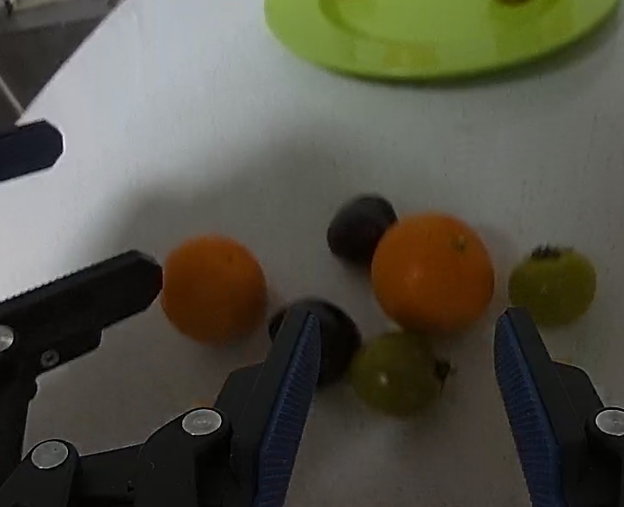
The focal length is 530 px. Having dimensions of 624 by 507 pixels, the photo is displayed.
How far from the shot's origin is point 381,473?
15.9 cm

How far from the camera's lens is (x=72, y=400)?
0.683 feet

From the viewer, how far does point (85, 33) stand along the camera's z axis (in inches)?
18.44

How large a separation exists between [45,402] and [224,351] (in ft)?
0.306

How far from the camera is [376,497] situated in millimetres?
155

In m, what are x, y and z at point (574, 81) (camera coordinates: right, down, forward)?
(0.124, -0.081, 0.219)

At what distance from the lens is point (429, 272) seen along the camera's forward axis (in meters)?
0.155

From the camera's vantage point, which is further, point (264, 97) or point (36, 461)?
point (264, 97)

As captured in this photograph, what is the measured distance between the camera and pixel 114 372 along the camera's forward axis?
0.687 ft

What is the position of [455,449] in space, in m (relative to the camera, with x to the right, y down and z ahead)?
(0.043, 0.063, 0.156)

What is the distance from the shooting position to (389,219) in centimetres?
18.8

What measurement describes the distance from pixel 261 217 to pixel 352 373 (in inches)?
3.61

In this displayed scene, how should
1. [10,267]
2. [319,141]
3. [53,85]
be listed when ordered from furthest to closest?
[53,85], [10,267], [319,141]

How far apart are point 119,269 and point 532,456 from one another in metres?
0.101

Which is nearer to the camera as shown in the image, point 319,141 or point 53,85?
point 319,141

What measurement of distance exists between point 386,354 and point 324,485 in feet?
0.164

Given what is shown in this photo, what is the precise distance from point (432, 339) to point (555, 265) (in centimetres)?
4.9

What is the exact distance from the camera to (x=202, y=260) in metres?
0.182

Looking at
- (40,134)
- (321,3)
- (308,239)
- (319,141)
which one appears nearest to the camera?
(40,134)

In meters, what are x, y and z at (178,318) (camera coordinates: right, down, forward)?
(-0.047, 0.023, 0.183)

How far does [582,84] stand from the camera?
0.217 m

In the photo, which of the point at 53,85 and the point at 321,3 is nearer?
the point at 321,3

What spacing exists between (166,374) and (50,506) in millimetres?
140
